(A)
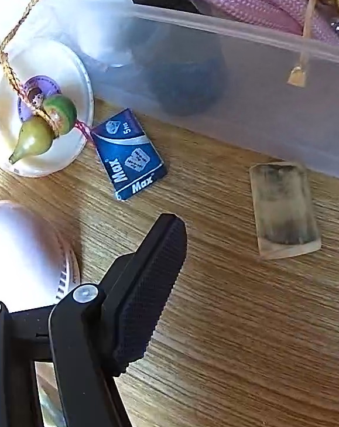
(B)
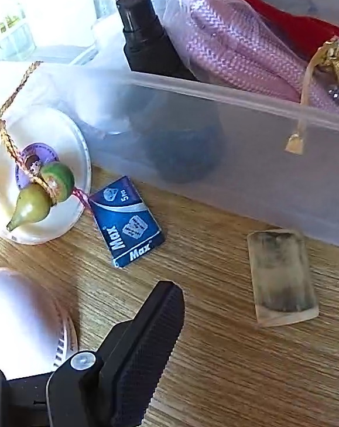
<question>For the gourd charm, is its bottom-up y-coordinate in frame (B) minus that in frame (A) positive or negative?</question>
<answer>negative</answer>
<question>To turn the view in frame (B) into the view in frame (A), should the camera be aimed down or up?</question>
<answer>down</answer>
